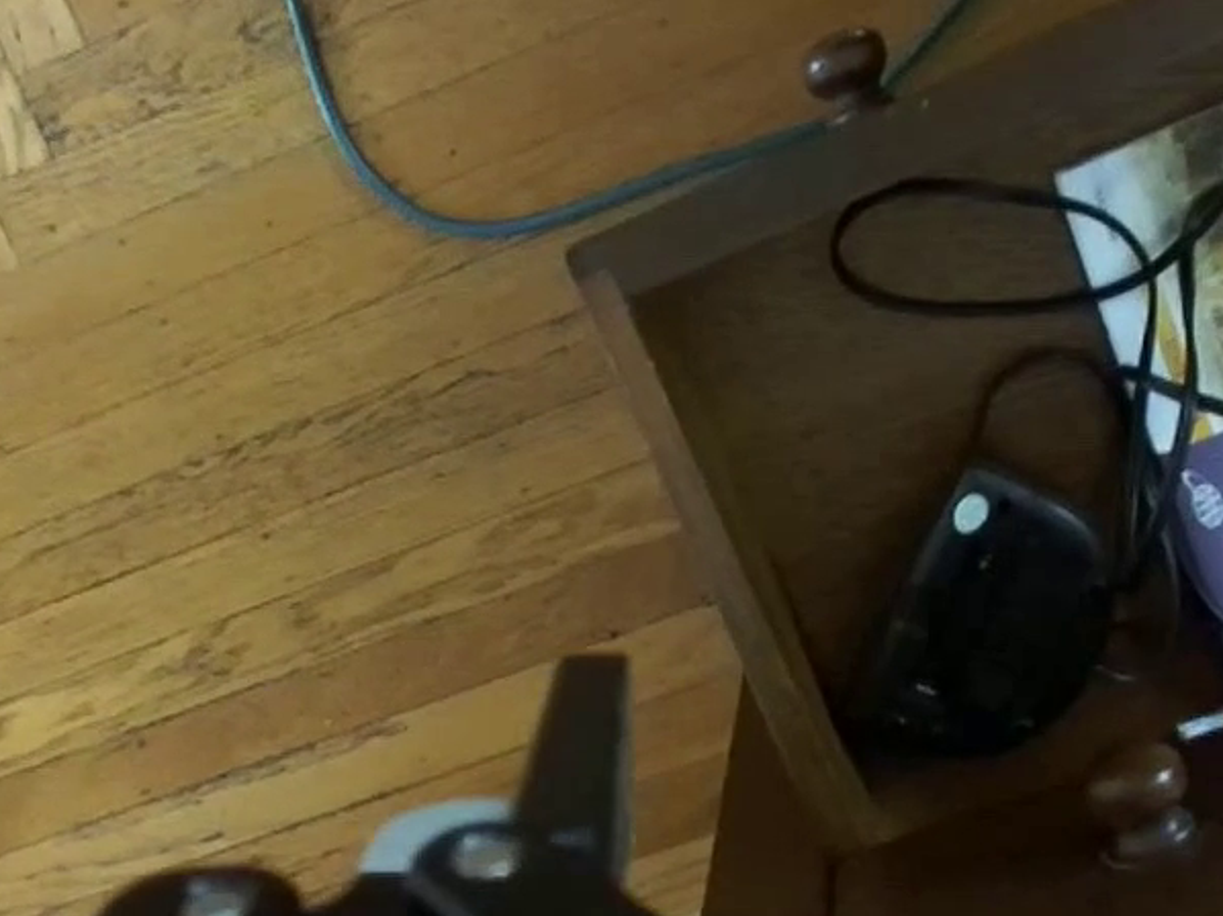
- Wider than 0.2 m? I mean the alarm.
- no
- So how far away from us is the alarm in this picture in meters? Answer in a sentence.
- The camera is separated from the alarm by 0.476 m.
